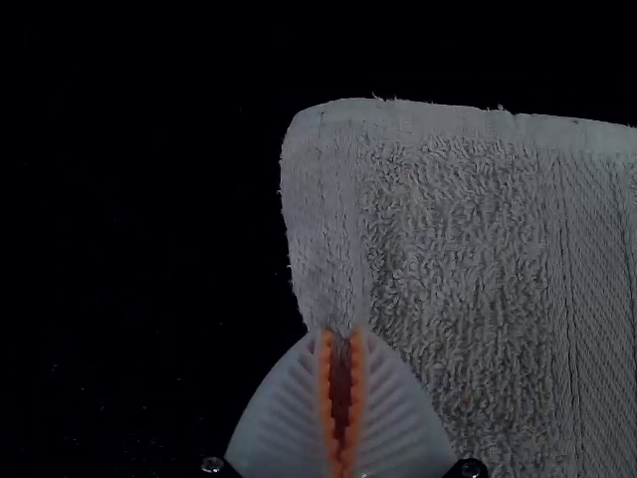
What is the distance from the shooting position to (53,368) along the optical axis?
115 mm
